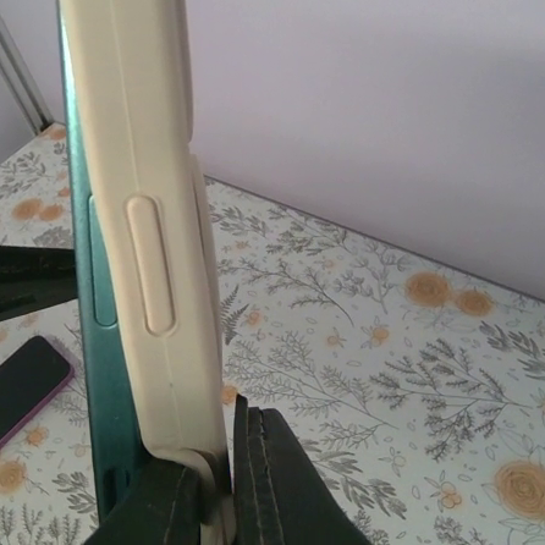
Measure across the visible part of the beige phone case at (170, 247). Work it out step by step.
Actual size ≈ 1.3 cm
Edge pixels: (109, 254), (211, 243)
Apparent size = √((211 - 109)² + (254 - 243)²) = 103 px
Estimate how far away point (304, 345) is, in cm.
47.3
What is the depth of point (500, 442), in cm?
38.7
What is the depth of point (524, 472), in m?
0.371
